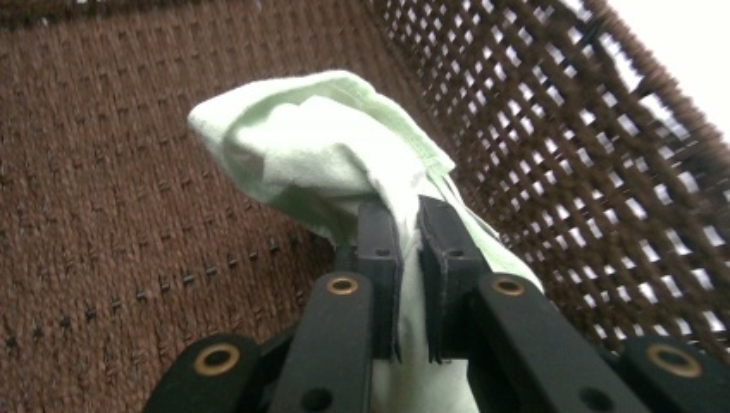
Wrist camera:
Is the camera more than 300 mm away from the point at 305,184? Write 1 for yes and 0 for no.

0

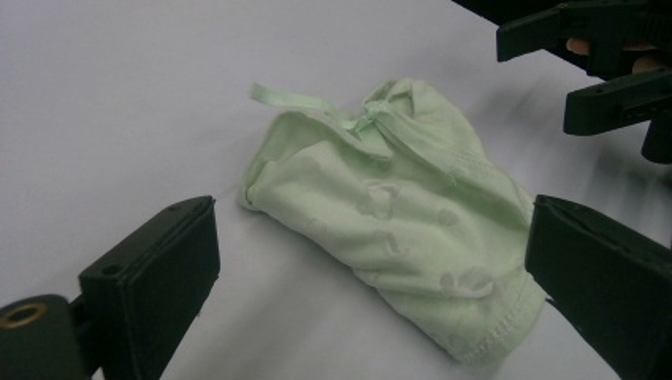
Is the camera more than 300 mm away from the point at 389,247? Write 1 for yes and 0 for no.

0

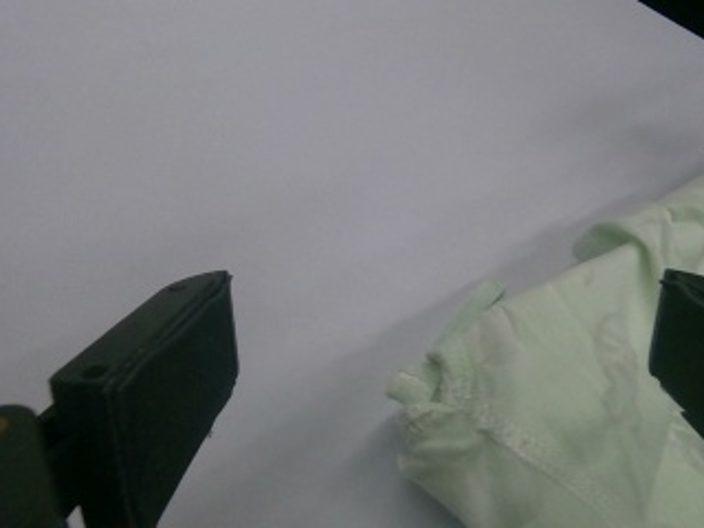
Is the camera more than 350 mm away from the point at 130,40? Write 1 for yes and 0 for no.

0

